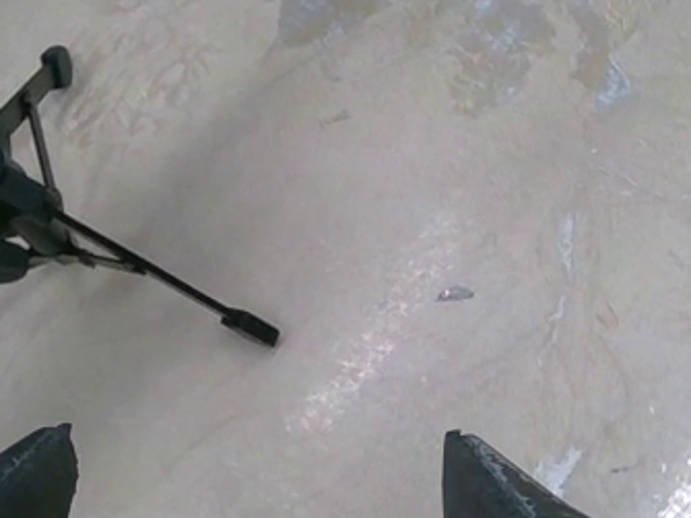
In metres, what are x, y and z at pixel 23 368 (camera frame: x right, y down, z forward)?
(-0.132, 0.045, 0.354)

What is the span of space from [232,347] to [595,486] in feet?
0.491

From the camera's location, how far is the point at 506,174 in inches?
14.67

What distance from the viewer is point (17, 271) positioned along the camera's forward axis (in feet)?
0.921

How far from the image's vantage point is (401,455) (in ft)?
1.112

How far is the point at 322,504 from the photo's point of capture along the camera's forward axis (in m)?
0.334

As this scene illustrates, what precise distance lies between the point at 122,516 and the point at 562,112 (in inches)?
9.58

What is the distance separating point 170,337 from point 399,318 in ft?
0.304

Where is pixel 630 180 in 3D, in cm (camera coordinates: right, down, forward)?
(11.6, -3.2, 37.0)

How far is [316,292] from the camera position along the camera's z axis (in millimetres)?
360

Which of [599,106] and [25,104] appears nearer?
[25,104]

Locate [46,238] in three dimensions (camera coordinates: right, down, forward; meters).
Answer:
(-0.110, -0.007, 0.320)

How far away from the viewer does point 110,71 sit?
0.393 meters

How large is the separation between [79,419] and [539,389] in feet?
0.597

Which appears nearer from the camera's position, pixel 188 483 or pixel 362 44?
pixel 188 483

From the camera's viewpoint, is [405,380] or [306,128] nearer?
[405,380]

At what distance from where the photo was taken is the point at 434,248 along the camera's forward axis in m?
0.364

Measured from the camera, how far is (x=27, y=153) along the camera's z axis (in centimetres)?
38.0

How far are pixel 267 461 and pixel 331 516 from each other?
32 millimetres

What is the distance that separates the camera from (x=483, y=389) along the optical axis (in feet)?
1.135

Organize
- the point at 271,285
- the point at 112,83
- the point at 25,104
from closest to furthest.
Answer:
the point at 25,104 < the point at 271,285 < the point at 112,83

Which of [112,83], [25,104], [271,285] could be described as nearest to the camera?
[25,104]

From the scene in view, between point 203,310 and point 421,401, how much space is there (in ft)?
0.312
